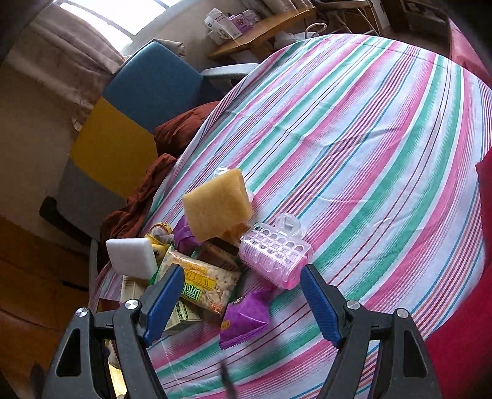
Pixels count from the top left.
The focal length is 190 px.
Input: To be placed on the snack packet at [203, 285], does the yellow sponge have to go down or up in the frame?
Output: down
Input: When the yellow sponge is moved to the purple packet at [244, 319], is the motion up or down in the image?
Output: down
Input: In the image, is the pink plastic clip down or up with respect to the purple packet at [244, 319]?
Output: up
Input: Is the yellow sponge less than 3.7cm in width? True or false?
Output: false
